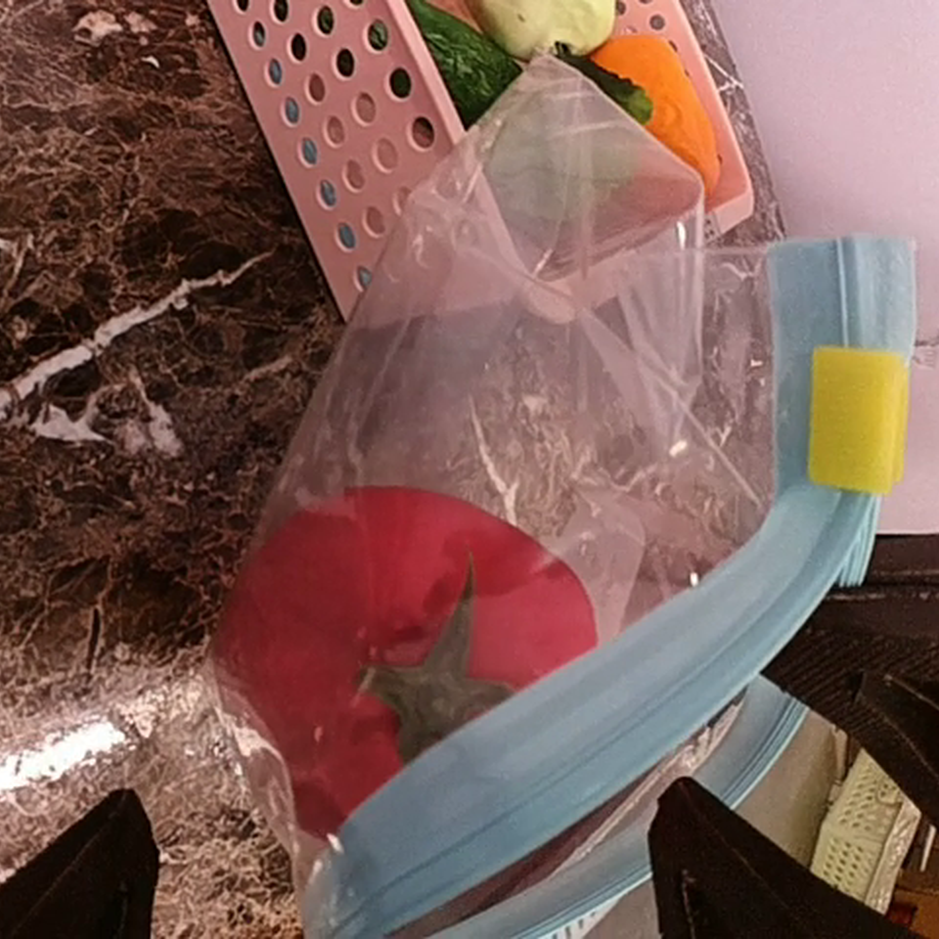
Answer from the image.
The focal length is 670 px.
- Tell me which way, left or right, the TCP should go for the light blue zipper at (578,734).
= right
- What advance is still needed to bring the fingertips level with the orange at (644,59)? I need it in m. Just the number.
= 0.204
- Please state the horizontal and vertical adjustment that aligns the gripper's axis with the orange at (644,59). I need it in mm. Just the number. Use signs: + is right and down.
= [+97, -147]
